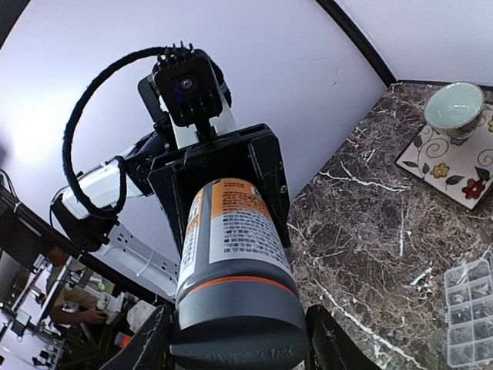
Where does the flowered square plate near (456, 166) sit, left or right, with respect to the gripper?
right

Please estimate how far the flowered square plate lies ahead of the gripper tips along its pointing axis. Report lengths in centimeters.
25.4

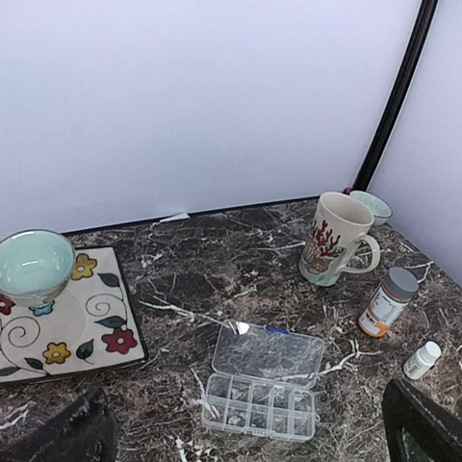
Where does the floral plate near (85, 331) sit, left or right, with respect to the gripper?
left

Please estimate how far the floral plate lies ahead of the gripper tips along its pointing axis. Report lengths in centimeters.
21.7

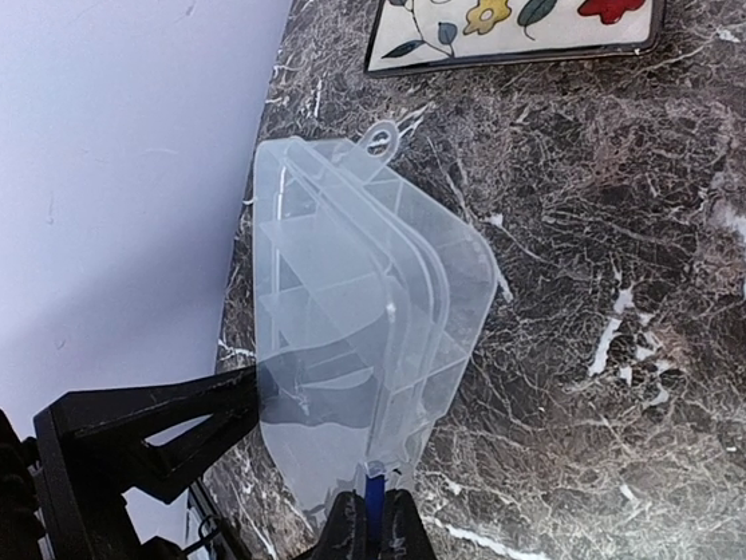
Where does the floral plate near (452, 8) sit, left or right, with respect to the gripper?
right

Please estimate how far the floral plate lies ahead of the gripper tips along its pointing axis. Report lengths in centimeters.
23.5

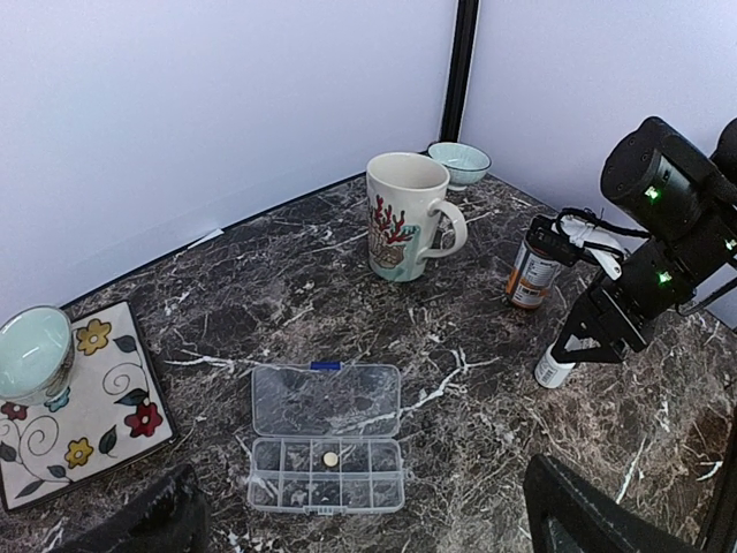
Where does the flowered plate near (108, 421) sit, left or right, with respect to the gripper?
left

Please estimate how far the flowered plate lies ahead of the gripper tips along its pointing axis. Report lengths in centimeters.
16.8

